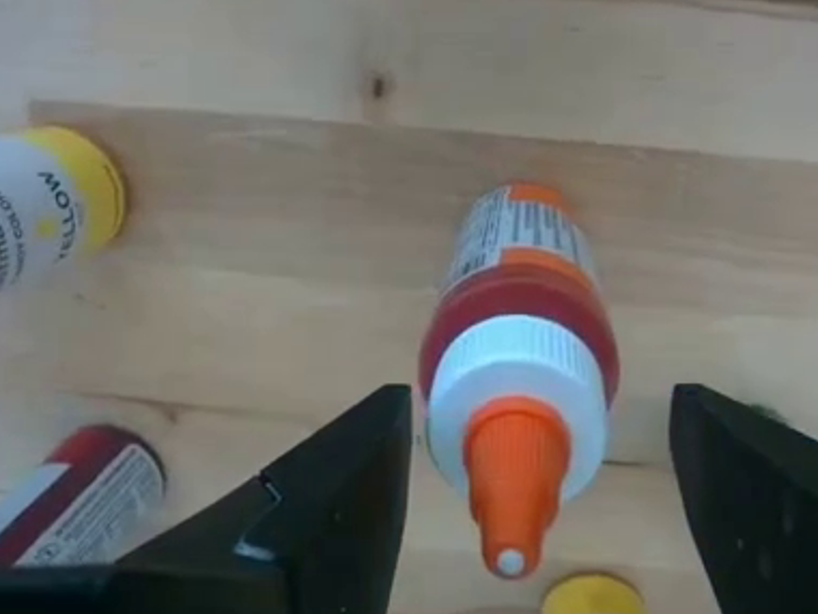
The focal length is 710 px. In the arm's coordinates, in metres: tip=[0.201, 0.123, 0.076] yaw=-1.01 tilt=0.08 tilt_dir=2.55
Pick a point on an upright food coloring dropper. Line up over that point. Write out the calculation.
Upright food coloring dropper: pixel (519, 384)
Going straight down, the gripper lands at: (556, 422)
Gap right in the image ≈ -0.006 m
Gap up in the image ≈ 0.012 m
Image right, in the arm's axes = (cos(yaw), sin(yaw)) = (cos(-1.01), sin(-1.01)) = (0.532, -0.847)
Image up, in the arm's axes = (-sin(yaw), cos(yaw)) = (0.847, 0.532)
Move = gap right × image right + gap up × image up = -0.006 × (0.532, -0.847) + 0.012 × (0.847, 0.532) = (0.007, 0.011) m
Target = tip + move = (0.201, 0.123) + (0.007, 0.011) = (0.208, 0.134) m
Distance to move = √(0.007² + 0.011²) = 0.013 m
Lined up to begin with (within 0.02 m)? 0.013 < 0.02, so yes
